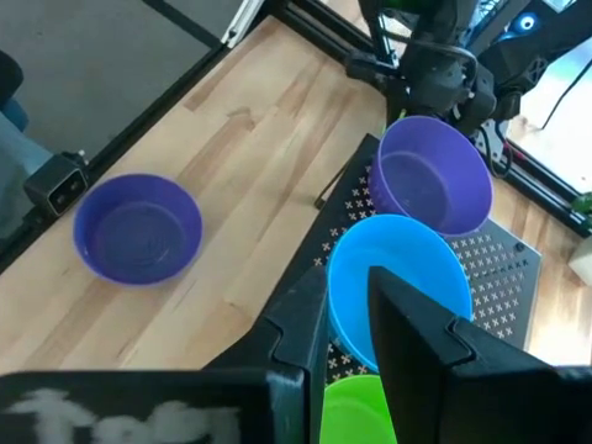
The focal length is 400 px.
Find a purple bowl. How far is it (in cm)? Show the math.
Position in the image: (138, 222)
Endpoints: (138, 174), (138, 284)
Apparent span = 284 - 174 = 110 px
Physical span ~ 11.3 cm
Depth = focal length * physical span / apparent span = 400 * 11.3 / 110 = 41.1 cm
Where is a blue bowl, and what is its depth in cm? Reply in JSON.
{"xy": [387, 241], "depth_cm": 32.7}
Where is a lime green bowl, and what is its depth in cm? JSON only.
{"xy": [358, 421], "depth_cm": 27.9}
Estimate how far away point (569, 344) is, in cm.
59.7
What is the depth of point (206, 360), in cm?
41.1
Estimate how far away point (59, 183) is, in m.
0.374
